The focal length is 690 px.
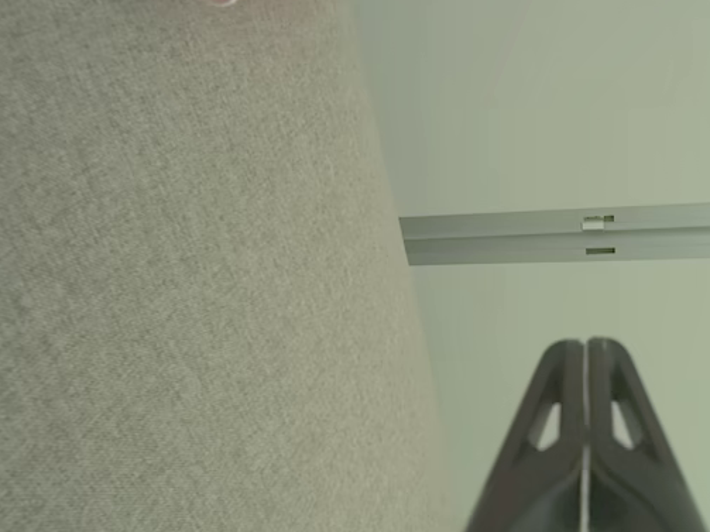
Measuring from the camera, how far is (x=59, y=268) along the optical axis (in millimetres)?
202

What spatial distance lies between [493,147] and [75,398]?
2.021ft

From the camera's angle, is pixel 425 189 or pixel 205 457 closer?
pixel 205 457

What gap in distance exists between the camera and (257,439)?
275mm

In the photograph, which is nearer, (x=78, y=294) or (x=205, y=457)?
(x=78, y=294)

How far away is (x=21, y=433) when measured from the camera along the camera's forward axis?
0.622 ft

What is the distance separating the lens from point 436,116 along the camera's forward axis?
0.759m

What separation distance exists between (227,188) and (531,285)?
0.610 metres

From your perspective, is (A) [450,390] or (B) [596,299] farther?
(A) [450,390]

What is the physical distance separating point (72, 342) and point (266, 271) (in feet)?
0.308

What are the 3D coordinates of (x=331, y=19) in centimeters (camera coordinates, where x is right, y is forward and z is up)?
(-0.9, 36.5, 12.1)

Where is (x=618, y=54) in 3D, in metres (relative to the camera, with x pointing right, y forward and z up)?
(0.259, 0.665, 0.216)

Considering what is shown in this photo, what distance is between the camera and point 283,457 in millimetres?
291

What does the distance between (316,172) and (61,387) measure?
16.3cm

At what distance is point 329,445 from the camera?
329 mm

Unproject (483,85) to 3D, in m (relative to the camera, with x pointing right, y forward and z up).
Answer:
(0.133, 0.728, 0.190)

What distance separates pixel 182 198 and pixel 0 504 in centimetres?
10.4

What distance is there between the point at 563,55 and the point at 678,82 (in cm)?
12.0

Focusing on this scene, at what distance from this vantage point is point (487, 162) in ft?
2.506

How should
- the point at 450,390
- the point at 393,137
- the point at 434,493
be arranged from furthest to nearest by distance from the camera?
the point at 450,390 > the point at 393,137 > the point at 434,493

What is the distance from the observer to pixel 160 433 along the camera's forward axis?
0.754 feet

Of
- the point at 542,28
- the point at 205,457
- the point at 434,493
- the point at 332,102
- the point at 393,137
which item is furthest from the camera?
the point at 393,137

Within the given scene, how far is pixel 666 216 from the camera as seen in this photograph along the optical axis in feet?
2.367
